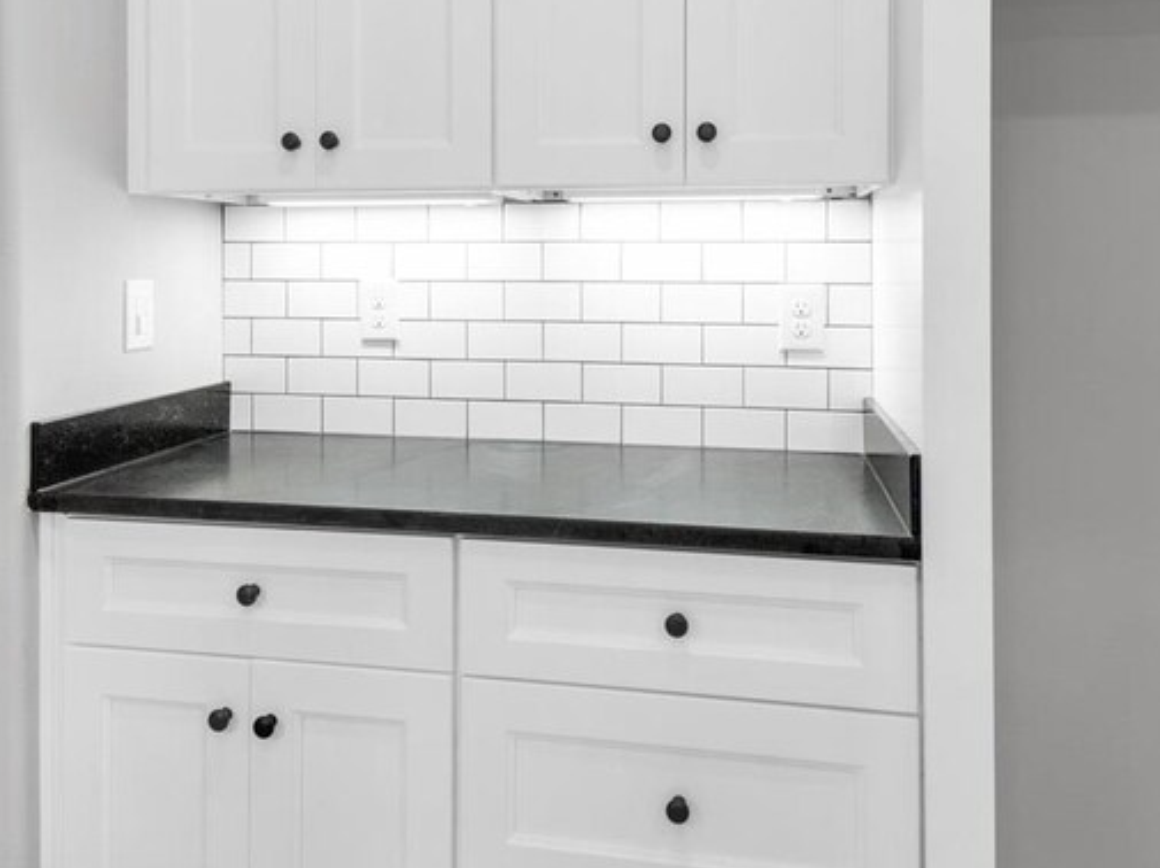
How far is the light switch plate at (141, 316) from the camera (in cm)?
218.6
